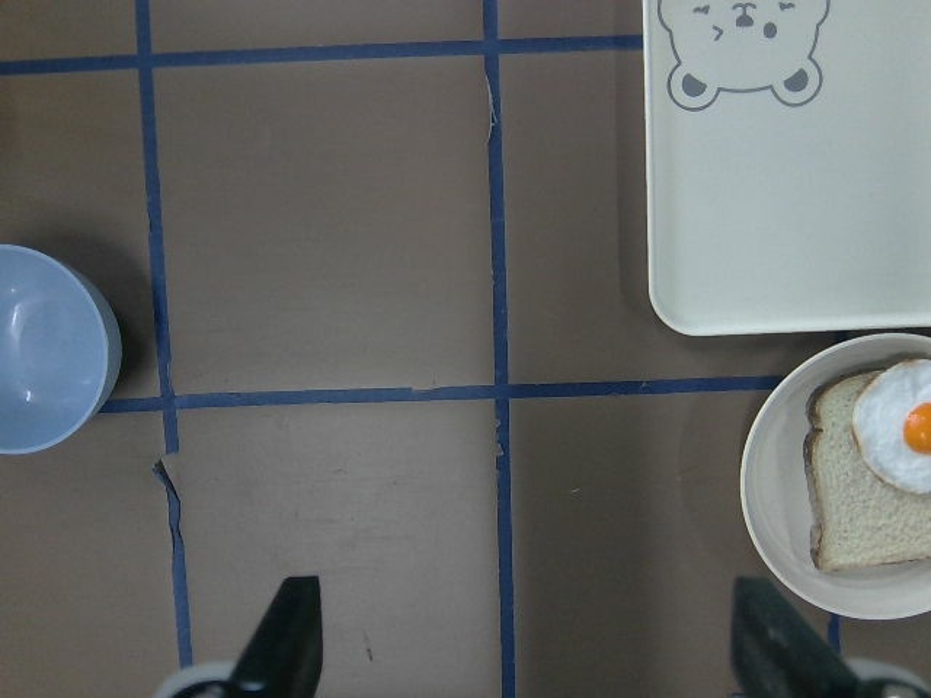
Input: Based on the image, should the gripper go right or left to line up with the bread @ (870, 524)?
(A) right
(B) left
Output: (A) right
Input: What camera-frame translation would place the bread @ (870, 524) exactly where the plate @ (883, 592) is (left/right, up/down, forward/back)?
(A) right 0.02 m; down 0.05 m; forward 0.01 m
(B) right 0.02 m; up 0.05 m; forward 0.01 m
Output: (A) right 0.02 m; down 0.05 m; forward 0.01 m
